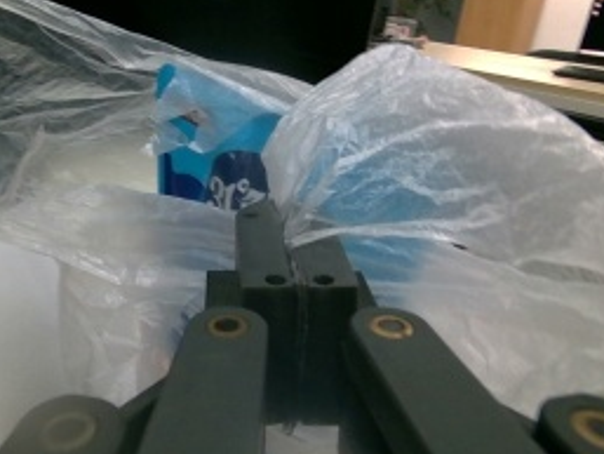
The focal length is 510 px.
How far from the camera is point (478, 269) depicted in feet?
0.42

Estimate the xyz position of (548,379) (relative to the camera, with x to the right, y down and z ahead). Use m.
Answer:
(0.059, 0.037, 0.135)

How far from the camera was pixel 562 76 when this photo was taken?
1650mm

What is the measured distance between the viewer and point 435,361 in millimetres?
67

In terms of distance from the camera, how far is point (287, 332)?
0.08 m

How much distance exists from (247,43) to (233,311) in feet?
5.99

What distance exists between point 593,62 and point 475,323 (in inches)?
78.58

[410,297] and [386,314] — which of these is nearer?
[386,314]

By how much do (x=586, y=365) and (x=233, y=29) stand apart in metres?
1.84

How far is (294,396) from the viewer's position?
0.09m

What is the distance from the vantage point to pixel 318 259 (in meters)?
0.09

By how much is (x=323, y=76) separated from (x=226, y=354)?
170.5cm

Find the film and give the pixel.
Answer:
[229,165]

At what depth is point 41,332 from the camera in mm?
433

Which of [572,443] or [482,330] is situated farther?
[482,330]

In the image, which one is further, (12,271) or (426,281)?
(12,271)

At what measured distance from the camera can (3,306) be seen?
458 mm

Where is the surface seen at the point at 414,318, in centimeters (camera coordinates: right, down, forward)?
(1.6, 1.3, 7.6)
